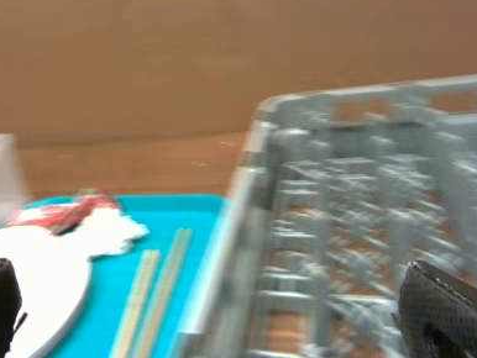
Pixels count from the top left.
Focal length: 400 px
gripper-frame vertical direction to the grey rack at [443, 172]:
down
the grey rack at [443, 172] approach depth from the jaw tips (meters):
0.272
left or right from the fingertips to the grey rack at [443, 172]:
right
